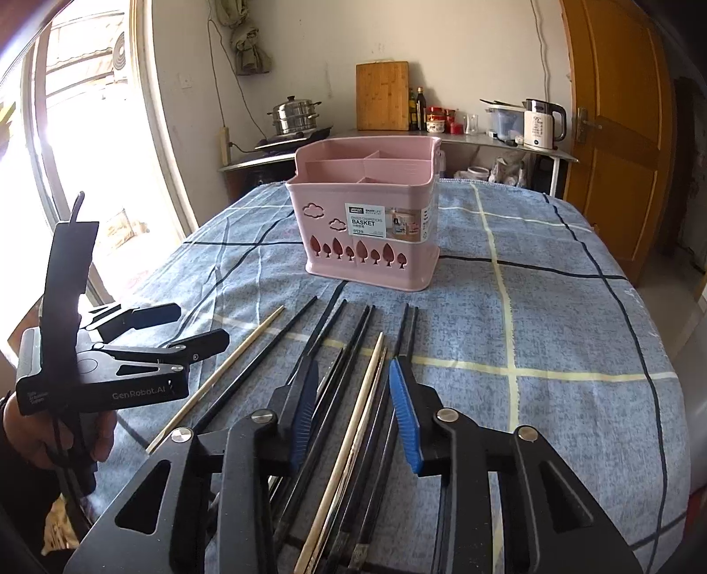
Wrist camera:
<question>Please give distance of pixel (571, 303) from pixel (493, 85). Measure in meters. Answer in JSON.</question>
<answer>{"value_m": 1.510}</answer>
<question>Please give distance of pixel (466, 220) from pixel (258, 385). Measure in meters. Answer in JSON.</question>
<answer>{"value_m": 0.359}</answer>
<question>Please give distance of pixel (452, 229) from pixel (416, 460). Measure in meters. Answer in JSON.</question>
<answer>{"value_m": 0.331}</answer>
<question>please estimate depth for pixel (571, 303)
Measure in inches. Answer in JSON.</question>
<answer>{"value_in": 8.5}</answer>
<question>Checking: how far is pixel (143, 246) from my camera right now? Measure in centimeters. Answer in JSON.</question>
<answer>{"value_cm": 248.5}</answer>
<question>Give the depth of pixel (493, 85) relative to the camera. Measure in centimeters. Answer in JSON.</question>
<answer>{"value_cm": 100.2}</answer>
